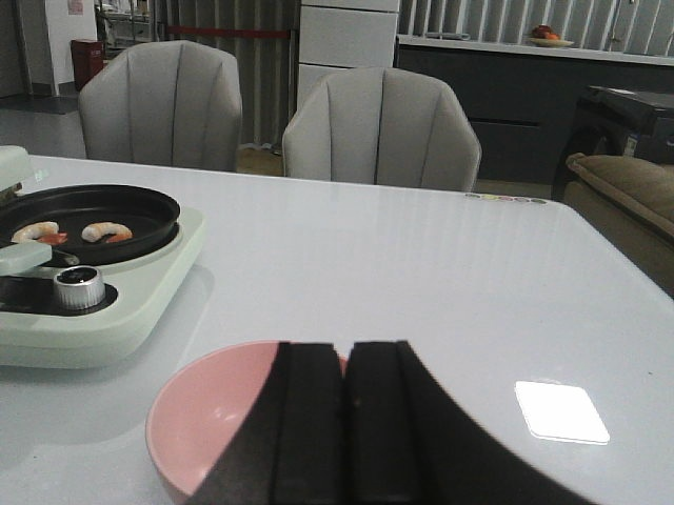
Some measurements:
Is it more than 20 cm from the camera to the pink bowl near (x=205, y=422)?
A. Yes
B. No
A.
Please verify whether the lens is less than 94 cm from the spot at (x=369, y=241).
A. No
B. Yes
B.
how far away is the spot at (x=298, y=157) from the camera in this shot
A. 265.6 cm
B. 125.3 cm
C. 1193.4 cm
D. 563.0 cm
B.
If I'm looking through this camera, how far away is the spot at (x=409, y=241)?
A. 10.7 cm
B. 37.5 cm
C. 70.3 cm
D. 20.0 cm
C.
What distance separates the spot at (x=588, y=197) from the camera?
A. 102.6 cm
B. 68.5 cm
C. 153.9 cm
C.
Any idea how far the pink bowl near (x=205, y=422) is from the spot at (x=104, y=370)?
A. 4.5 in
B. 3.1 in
A.
